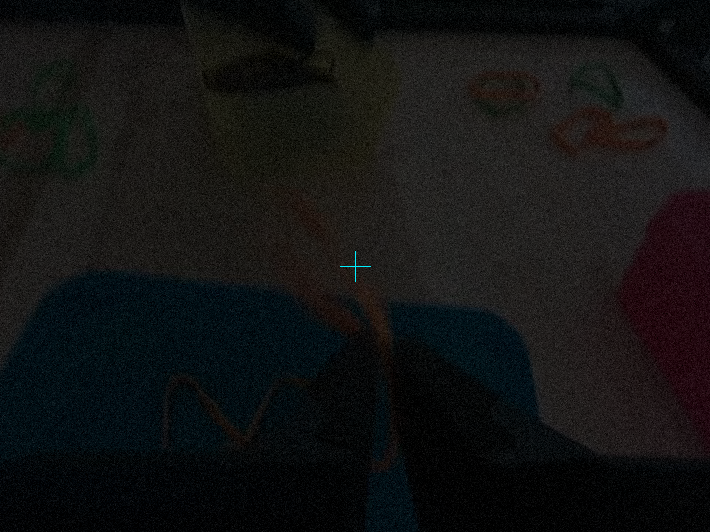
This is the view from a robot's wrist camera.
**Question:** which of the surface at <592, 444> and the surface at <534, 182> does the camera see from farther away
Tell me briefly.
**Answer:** The surface at <534, 182> lies farther out.

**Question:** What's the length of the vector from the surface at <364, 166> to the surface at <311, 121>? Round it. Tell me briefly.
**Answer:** My estimate is 6 cm.

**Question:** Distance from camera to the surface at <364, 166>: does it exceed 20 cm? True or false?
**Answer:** True.

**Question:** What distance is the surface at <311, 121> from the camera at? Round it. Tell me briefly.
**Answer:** 30 cm or so.

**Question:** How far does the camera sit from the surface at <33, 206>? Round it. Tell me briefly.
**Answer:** Estimated at 30 cm.

